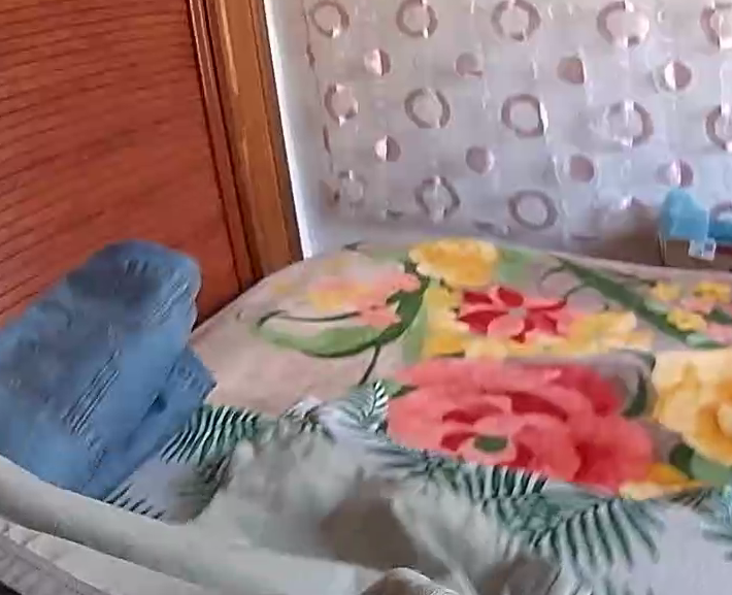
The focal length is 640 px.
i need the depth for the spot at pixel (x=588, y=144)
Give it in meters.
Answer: Approx. 2.058 m.
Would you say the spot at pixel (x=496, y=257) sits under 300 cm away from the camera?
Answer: Yes.
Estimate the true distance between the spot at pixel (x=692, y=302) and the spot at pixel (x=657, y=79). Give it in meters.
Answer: Approx. 0.968 m.
